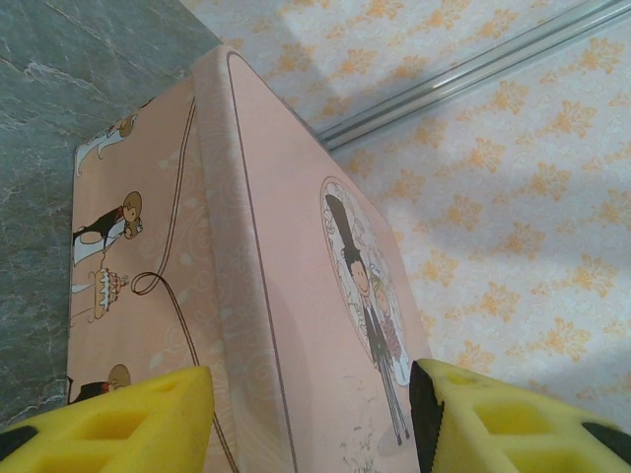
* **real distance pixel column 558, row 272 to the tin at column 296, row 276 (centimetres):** 54.2
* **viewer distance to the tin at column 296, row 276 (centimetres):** 12.1
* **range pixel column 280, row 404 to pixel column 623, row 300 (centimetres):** 58.8
